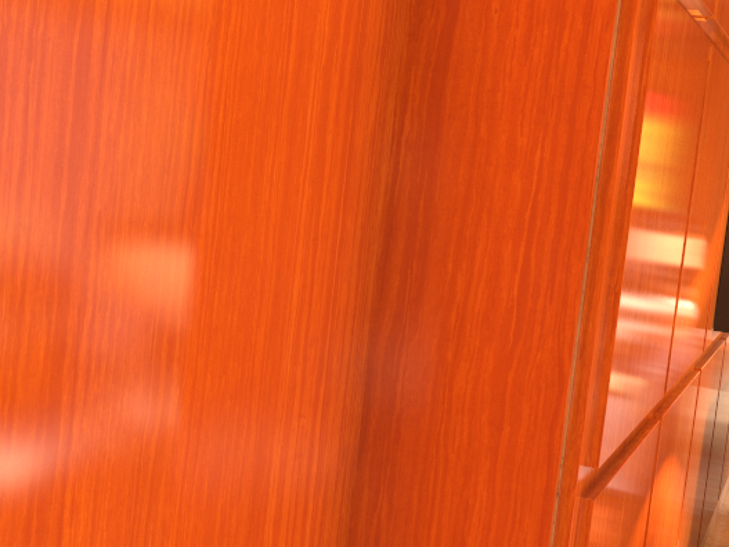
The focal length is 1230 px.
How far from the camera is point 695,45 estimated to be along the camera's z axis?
232 centimetres

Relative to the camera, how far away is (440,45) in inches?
74.4

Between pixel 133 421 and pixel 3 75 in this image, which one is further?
pixel 133 421

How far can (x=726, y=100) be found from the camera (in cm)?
304

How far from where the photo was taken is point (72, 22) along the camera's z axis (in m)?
1.11

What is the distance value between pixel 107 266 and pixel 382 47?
76cm

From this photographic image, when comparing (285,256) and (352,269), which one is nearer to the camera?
(285,256)

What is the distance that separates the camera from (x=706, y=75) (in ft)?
8.52

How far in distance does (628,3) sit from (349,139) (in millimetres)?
463

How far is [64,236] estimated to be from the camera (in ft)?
3.74

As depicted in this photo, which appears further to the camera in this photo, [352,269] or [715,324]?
[715,324]

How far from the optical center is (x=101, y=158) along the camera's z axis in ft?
3.87

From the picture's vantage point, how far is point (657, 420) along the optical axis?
2.62 meters

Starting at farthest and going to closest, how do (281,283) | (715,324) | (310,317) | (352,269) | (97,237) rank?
(715,324) → (352,269) → (310,317) → (281,283) → (97,237)

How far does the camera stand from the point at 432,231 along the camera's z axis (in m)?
1.91

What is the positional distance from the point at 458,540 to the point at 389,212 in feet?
1.72

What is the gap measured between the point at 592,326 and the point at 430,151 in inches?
14.3

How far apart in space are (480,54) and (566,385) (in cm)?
52

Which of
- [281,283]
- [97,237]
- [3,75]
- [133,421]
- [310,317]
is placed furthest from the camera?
[310,317]

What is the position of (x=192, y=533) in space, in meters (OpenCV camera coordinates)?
(-0.21, 0.31, 1.47)

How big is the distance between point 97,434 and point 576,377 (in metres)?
0.87

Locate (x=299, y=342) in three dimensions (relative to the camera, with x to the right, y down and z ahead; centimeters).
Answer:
(-9, 10, 170)

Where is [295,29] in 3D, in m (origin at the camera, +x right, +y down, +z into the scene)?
(-0.09, -0.31, 1.55)
